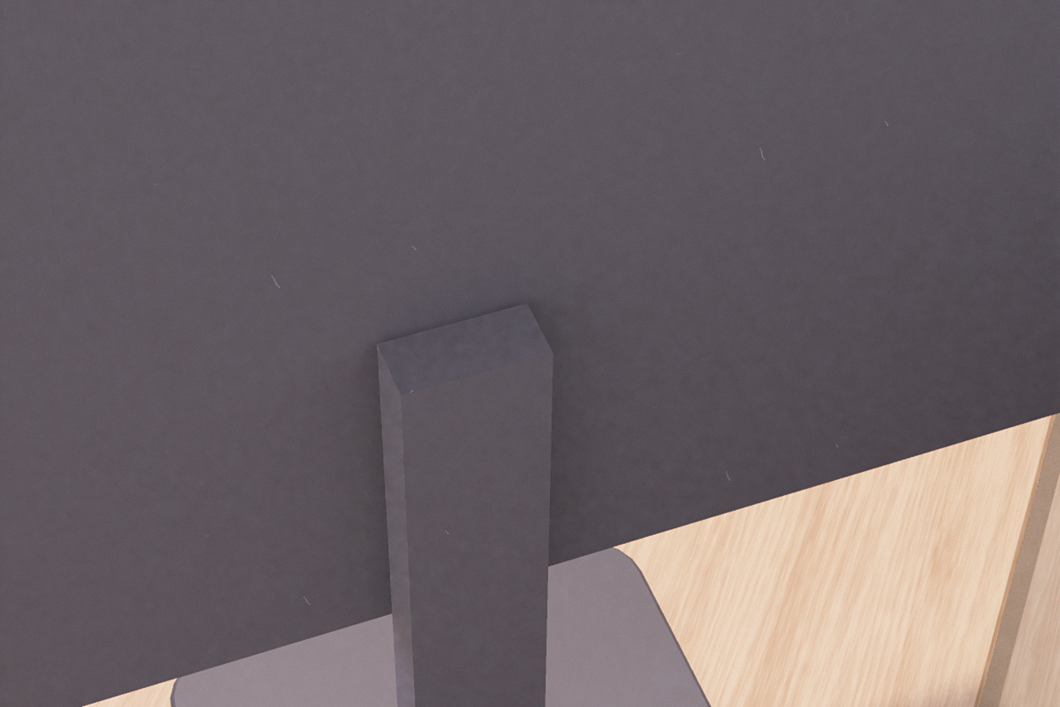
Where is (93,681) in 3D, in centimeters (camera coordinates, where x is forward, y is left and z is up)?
(92.6, 16.4, -12.3)

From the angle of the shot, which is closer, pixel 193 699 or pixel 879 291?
pixel 879 291

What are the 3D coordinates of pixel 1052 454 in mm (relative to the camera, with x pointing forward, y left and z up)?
(1708, -361, -70)

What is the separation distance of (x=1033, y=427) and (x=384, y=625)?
1.092ft

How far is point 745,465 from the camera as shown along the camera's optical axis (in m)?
0.981

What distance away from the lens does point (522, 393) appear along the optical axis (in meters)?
0.854

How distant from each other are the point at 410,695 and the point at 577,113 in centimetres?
27.8

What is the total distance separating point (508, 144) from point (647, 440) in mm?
181

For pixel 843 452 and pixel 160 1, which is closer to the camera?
pixel 160 1

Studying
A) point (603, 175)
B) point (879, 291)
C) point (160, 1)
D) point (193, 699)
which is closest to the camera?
point (160, 1)

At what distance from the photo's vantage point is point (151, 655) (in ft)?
3.042

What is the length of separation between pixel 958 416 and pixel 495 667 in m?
0.217

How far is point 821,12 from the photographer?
0.813 meters

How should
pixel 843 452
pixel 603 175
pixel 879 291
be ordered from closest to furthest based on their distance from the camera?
pixel 603 175
pixel 879 291
pixel 843 452

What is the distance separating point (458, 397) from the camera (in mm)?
843

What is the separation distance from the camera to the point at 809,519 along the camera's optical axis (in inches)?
45.41

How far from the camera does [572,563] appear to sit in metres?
1.123

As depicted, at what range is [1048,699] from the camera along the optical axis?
77.06 inches

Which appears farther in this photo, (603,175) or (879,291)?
(879,291)

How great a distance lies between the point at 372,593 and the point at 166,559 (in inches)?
3.73

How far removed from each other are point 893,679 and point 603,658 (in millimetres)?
129

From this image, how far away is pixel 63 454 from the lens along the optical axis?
32.71 inches

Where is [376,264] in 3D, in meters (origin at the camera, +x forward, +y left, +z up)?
(0.821, 0.051, 0.030)
